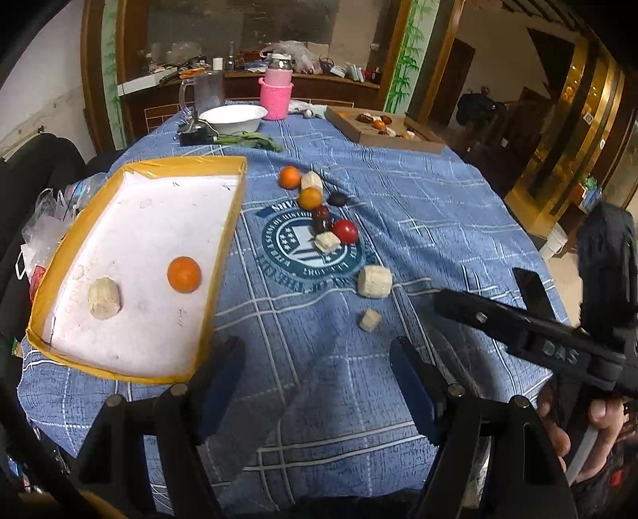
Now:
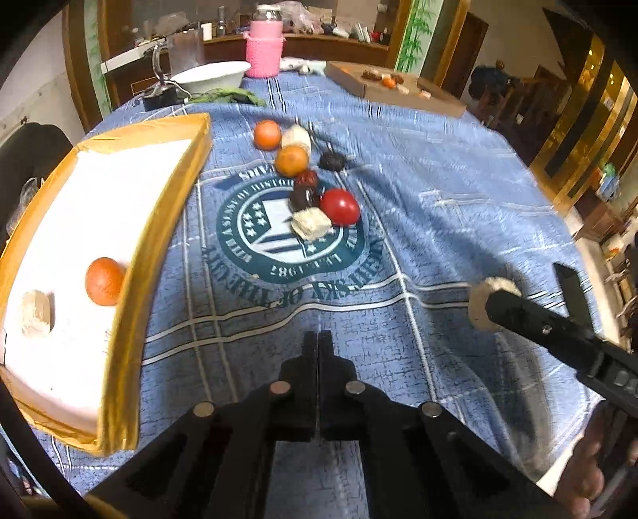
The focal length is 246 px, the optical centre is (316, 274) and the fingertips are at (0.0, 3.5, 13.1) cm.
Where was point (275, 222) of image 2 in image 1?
[302, 241]
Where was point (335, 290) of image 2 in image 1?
[346, 283]
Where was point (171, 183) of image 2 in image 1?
[232, 210]
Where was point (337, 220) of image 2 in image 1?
[344, 240]
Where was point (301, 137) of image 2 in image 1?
[316, 181]
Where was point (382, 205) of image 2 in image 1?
[373, 230]
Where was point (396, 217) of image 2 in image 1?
[382, 238]
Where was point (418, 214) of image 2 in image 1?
[398, 235]
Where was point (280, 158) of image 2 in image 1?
[302, 197]
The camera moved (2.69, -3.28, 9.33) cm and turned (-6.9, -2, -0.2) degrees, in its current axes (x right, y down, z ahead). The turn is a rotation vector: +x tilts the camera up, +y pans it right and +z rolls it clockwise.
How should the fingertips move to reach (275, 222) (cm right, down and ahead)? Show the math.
Same point in image 1: (302, 241)
Lens distortion: small
Without the rotation = (302, 241) rotated by (6.9, 2, 0.2) degrees = (311, 210)
Disparity in x = 311 - 275 = 36 px
Pixels from centre = 311 - 316 = -5 px
Depth = (focal length * move right - pixels from centre * move ahead) / disparity = (246 * 2.69 - (-5) * 9.33) / 36 = (661.74 - (-46.65)) / 36 = 708.39 / 36 = 19.7 cm
Right of the camera: about -3.4 cm
Down from the camera: about -4.3 cm
Offset = (right, down, depth) - fingertips = (-3.4, -4.3, 19.7) - (0.0, 3.5, 13.1) = (-3.4, -7.8, 6.6) cm
Would the fingertips close on that exact spot? no
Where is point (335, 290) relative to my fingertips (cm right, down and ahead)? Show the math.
Same point in image 1: (346, 283)
Lens distortion: small
Without the rotation = (346, 283) rotated by (6.9, 2, 0.2) degrees = (355, 253)
Disparity in y = 253 - 290 = -37 px
Pixels from centre = 253 - 274 = -21 px
Depth = (focal length * move down - pixels from centre * move ahead) / disparity = (246 * (-3.28) - (-21) * 9.33) / (-37) = (-806.88 - (-195.93)) / (-37) = -610.95 / (-37) = 16.5 cm
Right of the camera = (x - centre x) * depth / focal length = (335 - 316) * 16.5 / 246 = 1.3 cm
Down from the camera = (y - centre y) * depth / focal length = (290 - 274) * 16.5 / 246 = 1.1 cm
Offset = (right, down, depth) - fingertips = (1.3, 1.1, 16.5) - (0.0, 3.5, 13.1) = (1.3, -2.4, 3.4) cm
Would the fingertips close on that exact spot? no
